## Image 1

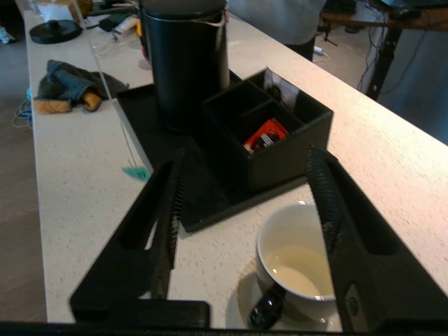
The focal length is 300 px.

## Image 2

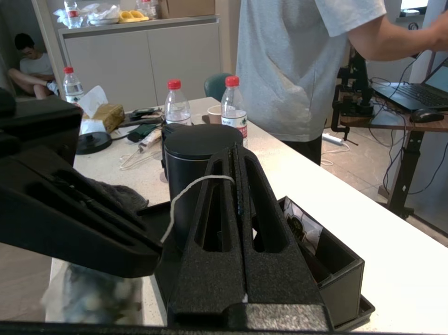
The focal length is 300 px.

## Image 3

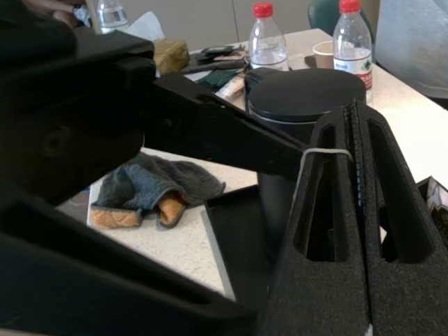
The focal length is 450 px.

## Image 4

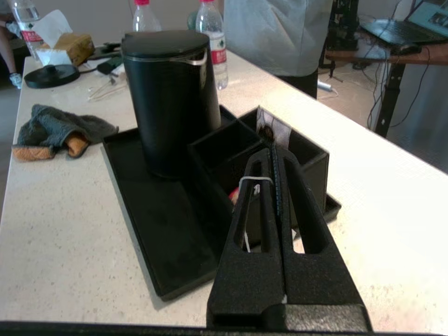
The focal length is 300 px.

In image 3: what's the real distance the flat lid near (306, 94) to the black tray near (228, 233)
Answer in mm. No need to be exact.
Roughly 226 mm in a straight line.

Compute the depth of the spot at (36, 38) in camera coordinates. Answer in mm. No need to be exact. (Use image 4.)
It's roughly 966 mm from the lens.

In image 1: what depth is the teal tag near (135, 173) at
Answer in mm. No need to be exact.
It's 453 mm away.

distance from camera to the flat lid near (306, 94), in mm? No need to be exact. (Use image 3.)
The camera is 428 mm from the flat lid near (306, 94).

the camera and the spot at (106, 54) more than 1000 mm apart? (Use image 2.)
Yes.

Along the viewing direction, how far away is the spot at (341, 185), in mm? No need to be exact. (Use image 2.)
Around 650 mm.

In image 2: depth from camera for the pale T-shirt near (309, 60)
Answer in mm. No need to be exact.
Looks like 858 mm.

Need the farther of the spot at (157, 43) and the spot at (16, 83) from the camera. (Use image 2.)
The spot at (16, 83) is further away.

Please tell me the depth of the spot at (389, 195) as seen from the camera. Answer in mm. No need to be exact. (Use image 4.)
That's 400 mm.

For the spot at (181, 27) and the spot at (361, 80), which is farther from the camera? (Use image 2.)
The spot at (181, 27), by depth.

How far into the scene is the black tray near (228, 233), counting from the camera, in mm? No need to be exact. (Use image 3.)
I'd estimate 578 mm.

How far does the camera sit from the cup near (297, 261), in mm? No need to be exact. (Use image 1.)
It's about 308 mm away.

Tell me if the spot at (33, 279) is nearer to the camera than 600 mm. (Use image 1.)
No.

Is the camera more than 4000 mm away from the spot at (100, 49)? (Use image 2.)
No.

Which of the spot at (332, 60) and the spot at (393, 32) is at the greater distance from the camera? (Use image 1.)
I think the spot at (332, 60).

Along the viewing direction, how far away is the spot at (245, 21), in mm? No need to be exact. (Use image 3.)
Depth: 2150 mm.

